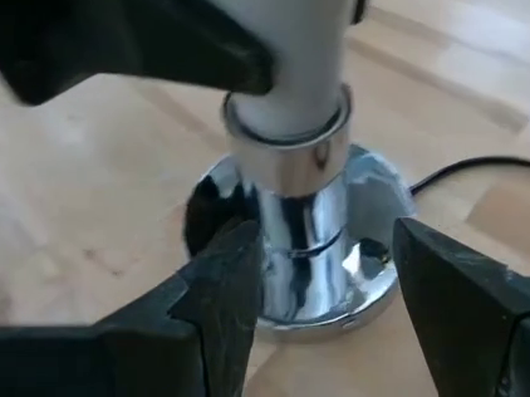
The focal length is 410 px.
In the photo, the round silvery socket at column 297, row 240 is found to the left of the gripper.
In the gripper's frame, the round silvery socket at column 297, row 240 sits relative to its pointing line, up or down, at 19 millimetres down.
